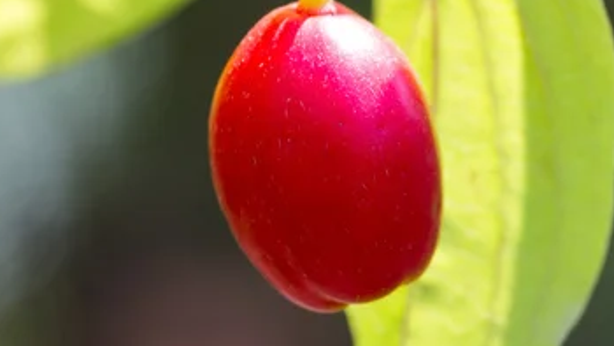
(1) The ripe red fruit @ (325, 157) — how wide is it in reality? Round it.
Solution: 0.01 meters
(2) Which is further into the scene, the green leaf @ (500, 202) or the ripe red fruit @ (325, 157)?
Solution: the green leaf
